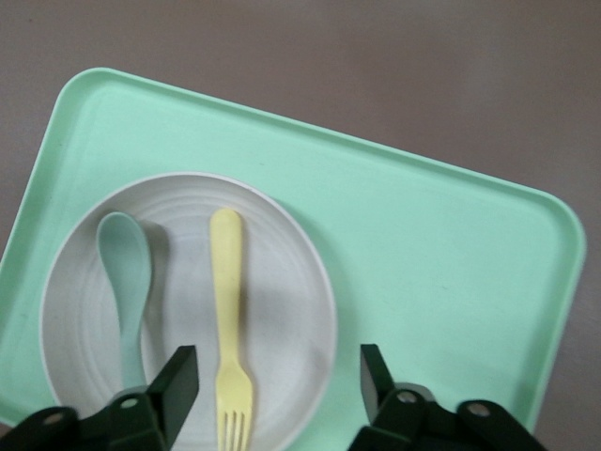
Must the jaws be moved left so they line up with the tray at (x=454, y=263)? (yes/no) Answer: No
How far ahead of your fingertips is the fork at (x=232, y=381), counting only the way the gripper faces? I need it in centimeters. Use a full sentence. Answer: The forward distance from the fingertips along the tool axis to the fork at (x=232, y=381) is 7.3 centimeters.
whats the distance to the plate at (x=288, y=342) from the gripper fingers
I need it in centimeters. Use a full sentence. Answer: The plate at (x=288, y=342) sits 8.6 centimeters from the gripper's fingertips.
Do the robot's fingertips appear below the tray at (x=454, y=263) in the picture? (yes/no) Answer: Yes.
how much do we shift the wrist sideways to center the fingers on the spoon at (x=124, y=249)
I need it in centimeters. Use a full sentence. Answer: Compared with the fingertips, the spoon at (x=124, y=249) sits off to the side by 11.0 centimeters to the left.
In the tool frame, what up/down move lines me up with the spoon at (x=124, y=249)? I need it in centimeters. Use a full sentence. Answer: For the arm to point straight at the spoon at (x=124, y=249), its up/down shift in the gripper's frame is 3.4 centimeters up.
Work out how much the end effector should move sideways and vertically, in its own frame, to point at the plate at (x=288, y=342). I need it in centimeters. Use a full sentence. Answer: The sideways and vertical offset from the gripper's axis to the plate at (x=288, y=342) is 0.2 centimeters to the right and 2.9 centimeters down.
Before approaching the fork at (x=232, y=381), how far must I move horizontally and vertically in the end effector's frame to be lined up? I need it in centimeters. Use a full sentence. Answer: To center the fork at (x=232, y=381) on the tool axis, the gripper moves 3.6 centimeters to the left and 5.2 centimeters down.
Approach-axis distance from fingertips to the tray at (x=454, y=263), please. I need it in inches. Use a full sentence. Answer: Along where the gripper points, the separation between its tips and the tray at (x=454, y=263) is 3.1 inches.
